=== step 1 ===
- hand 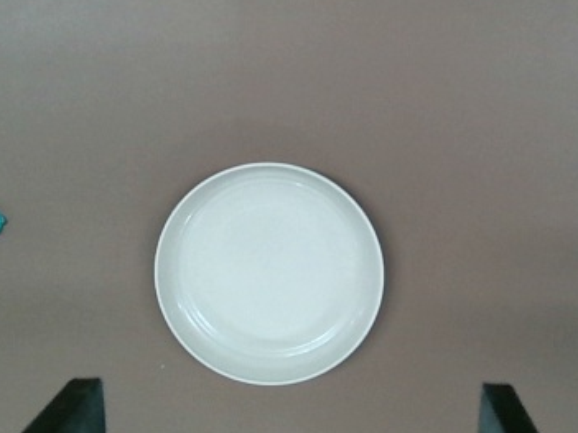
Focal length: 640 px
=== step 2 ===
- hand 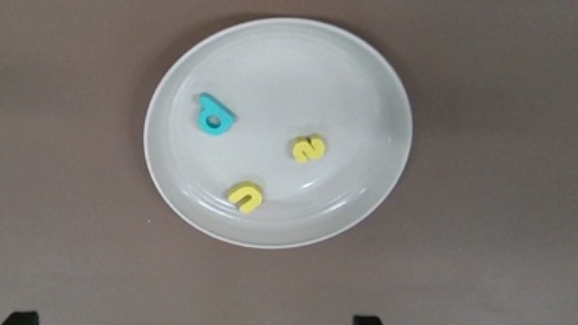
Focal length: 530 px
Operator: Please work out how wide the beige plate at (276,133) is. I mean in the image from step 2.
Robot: Approx. 198 mm.
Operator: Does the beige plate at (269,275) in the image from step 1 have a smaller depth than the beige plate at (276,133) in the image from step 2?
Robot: Nope.
